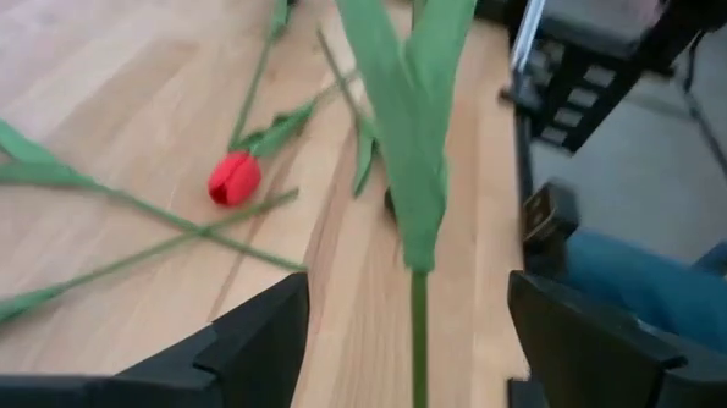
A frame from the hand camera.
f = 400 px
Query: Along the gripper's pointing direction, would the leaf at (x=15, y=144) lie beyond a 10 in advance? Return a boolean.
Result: false
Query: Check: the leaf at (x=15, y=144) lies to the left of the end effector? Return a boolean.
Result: true
